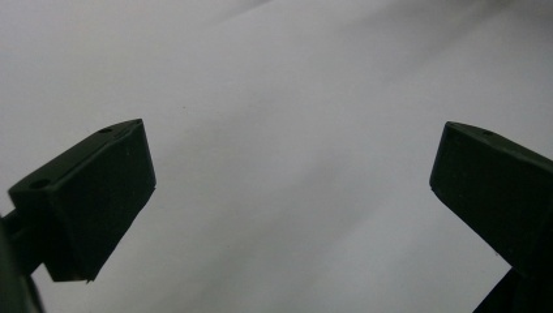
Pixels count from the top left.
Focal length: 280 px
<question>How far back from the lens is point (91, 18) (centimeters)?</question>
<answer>Approximately 24.3 cm.</answer>
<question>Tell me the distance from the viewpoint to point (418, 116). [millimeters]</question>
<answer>About 203 mm.</answer>
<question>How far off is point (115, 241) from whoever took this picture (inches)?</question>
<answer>Point (115, 241) sits about 2.9 in away.</answer>
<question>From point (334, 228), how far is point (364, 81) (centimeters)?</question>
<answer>~12.0 cm</answer>
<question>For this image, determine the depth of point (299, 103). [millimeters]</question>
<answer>205 mm.</answer>
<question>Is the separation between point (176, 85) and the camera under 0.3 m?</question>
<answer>yes</answer>
